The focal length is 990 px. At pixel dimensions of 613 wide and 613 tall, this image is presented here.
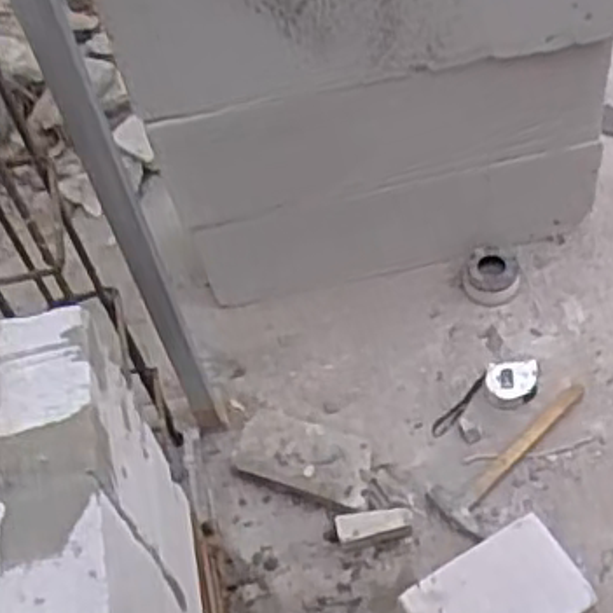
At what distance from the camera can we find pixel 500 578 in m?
1.142

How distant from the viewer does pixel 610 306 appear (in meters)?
1.467

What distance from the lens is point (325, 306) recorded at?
1.548 meters

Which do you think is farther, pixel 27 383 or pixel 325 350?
pixel 325 350

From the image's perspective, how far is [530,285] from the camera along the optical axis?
4.927 feet

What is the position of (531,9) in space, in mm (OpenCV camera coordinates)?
(265, -349, 1157)

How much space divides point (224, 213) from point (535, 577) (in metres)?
0.648

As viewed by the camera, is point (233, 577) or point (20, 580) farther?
point (233, 577)

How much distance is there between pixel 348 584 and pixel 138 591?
49.5cm

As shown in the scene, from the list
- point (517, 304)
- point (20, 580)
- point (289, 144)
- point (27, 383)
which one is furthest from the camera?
point (517, 304)

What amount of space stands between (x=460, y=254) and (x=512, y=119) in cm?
25.9

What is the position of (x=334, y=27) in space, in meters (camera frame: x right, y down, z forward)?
(0.034, -0.316, 1.146)

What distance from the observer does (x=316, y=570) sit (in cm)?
130.2

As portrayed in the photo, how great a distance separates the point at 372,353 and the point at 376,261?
141mm

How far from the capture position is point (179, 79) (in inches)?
47.36

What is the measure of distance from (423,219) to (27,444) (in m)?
0.794

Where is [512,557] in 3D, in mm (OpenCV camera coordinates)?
(245, 300, 1154)

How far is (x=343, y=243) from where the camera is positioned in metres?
1.483

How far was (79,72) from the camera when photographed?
3.260 feet

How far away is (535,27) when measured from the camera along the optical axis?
118.3 centimetres

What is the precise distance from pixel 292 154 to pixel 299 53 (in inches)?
7.75

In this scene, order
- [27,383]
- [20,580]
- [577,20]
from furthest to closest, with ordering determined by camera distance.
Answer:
1. [577,20]
2. [27,383]
3. [20,580]

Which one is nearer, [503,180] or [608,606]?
[608,606]
